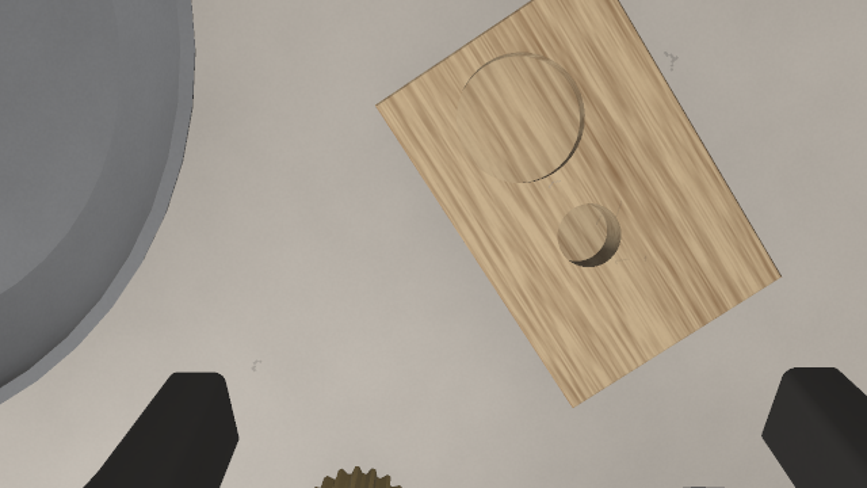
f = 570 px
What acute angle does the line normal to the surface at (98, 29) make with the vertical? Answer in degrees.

0

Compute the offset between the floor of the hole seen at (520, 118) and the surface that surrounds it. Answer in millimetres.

4

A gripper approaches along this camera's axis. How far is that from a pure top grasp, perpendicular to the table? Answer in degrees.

6

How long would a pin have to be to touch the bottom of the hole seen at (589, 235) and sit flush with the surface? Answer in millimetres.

11

